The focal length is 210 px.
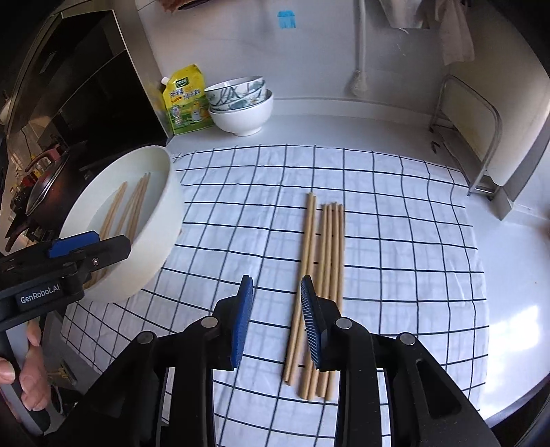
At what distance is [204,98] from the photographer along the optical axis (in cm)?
41.8

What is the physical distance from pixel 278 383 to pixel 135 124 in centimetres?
64.0

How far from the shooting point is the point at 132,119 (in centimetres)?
40.5

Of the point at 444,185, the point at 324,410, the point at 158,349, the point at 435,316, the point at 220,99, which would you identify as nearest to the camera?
the point at 158,349

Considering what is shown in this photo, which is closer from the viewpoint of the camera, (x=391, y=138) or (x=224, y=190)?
(x=224, y=190)

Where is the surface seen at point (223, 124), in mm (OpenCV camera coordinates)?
(-103, -217, 368)

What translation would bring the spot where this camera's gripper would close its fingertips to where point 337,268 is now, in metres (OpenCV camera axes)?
(0.068, 0.002, 0.101)

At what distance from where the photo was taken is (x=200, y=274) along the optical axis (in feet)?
0.83

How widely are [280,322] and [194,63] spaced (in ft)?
1.82

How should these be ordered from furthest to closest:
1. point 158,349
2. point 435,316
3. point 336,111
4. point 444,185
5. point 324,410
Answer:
point 336,111
point 444,185
point 435,316
point 324,410
point 158,349

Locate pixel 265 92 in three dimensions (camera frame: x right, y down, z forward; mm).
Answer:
(-20, -279, 347)

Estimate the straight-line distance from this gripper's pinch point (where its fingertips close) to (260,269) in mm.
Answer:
122

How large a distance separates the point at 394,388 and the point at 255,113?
415 millimetres

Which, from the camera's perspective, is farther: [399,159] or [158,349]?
[399,159]

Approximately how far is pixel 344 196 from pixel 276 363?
0.765ft

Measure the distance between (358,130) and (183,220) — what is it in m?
0.38

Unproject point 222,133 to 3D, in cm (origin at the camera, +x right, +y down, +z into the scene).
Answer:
(-12.6, -23.7, 44.4)

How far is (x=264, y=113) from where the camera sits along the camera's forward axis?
359 millimetres

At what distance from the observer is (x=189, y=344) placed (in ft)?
0.21

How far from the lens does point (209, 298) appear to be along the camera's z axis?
235mm

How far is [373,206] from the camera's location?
0.27 meters

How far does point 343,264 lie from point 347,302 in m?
0.04

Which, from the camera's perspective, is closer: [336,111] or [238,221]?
[238,221]

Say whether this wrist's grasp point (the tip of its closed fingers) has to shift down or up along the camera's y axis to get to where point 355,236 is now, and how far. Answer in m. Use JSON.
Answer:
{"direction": "up", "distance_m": 0.034}

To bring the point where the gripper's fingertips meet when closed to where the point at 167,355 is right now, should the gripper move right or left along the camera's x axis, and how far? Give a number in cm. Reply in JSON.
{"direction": "left", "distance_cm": 4.2}

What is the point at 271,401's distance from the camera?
0.17 m

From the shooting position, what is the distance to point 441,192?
0.26 metres
